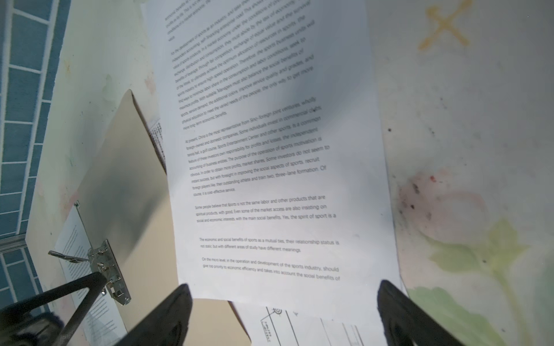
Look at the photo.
Check whether the end effector's approach axis comes within 5 centimeters of the drawing file at x=299, y=326. (yes/no)
no
What forward distance along the tool axis separates the fingertips from the drawing file at x=299, y=326 (cm)? A rough figure will do.
3 centimeters
